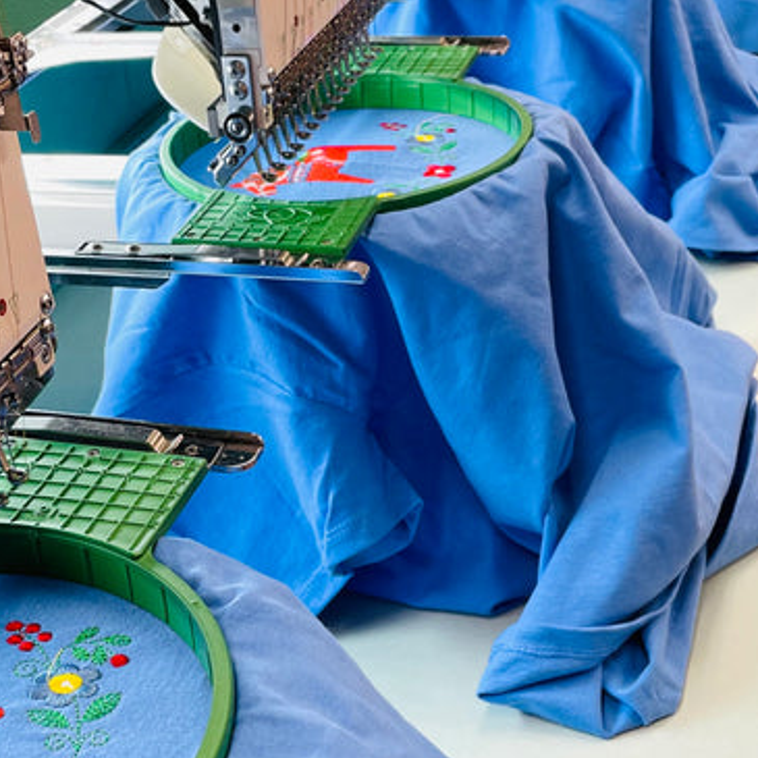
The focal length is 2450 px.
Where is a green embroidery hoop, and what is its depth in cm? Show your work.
Pixel: (356, 212)
Edge pixels: (177, 233), (522, 109)
Span in pixels = sqrt((522 - 177)^2 + (233 - 109)^2) = 367 px
Real span: about 23.0 cm
Distance = focal length * real span / span in pixels = 2450 * 23.0 / 367 = 153.5 cm
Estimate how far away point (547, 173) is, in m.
1.576
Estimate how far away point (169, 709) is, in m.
1.140
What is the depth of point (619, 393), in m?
1.592
